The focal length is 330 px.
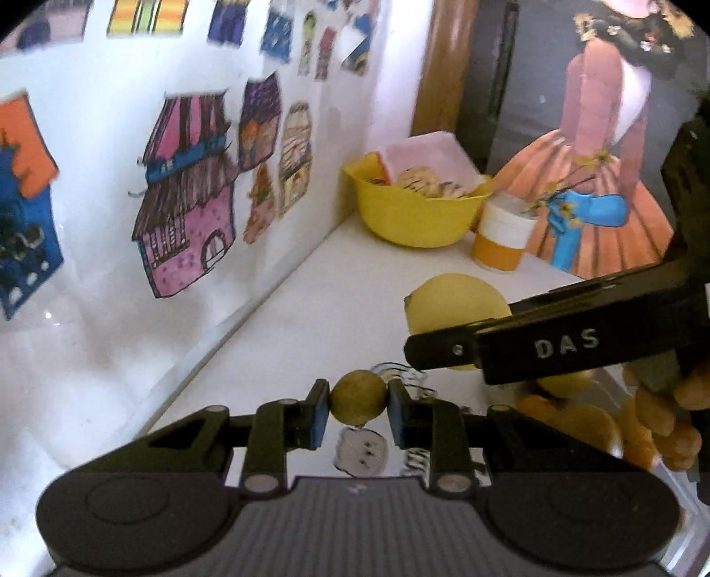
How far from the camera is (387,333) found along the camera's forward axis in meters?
0.30

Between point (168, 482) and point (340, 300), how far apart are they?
281 millimetres

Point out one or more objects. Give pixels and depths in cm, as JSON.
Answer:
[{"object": "small yellow-brown fruit", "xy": [358, 398], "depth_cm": 13.3}, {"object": "white counter", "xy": [346, 311], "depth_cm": 31.9}]

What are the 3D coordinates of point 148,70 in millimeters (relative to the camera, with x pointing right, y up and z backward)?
(-90, 103, -92)

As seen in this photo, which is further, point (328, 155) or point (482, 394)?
point (328, 155)

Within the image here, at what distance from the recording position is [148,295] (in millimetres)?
150

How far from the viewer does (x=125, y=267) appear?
0.426 ft

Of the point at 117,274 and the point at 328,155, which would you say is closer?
the point at 117,274

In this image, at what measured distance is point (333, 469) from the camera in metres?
0.18

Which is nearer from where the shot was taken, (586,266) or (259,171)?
(259,171)

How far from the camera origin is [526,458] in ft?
0.21

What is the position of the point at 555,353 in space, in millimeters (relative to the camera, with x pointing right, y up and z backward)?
(65, -15, -94)

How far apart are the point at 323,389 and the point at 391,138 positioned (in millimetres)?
517

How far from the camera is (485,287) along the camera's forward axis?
174 millimetres

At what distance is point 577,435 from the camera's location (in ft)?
0.57

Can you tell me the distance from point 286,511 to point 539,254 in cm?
88.0

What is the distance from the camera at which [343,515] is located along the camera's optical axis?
50 millimetres

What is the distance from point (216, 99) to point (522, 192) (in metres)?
0.75
